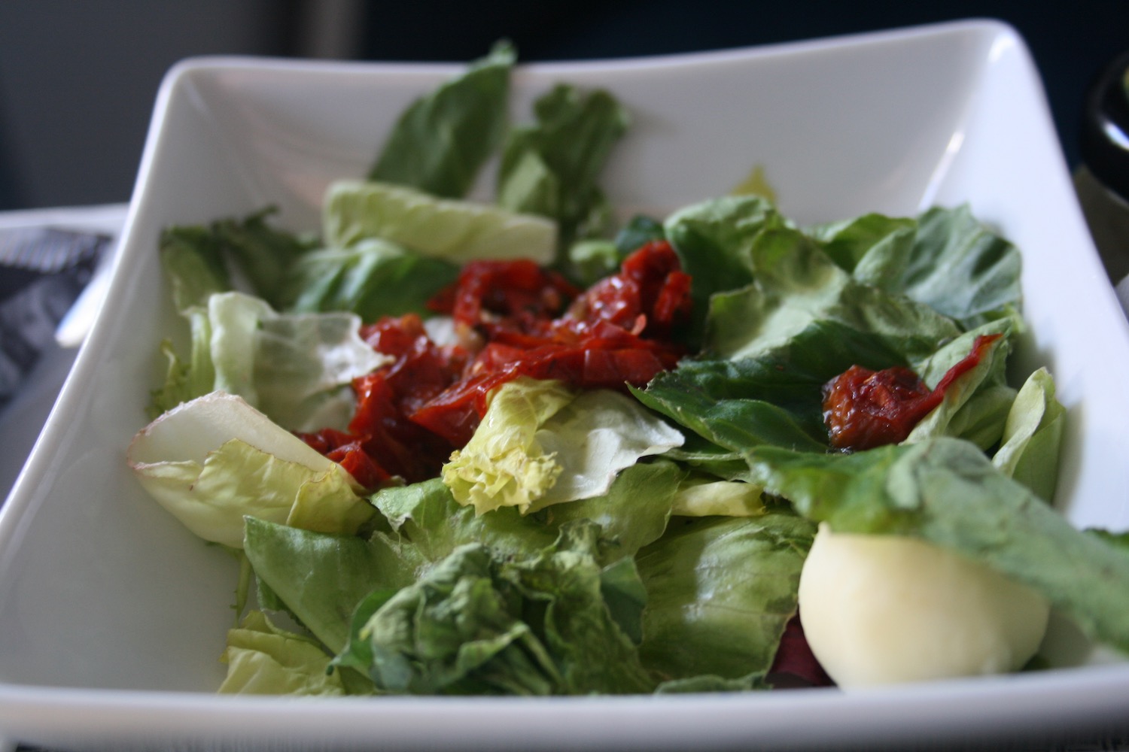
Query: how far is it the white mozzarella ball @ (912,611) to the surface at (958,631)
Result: approximately 0.5cm
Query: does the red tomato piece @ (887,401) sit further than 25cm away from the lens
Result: no
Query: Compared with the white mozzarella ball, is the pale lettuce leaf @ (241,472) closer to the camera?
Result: no
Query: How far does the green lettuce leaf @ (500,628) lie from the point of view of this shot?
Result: approximately 15.8cm
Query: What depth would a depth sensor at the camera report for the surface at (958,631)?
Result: approximately 15.3cm
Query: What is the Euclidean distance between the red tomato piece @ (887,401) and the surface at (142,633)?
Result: approximately 10.0cm
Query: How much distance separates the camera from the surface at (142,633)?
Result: approximately 17.8cm
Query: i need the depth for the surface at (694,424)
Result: approximately 18.1cm
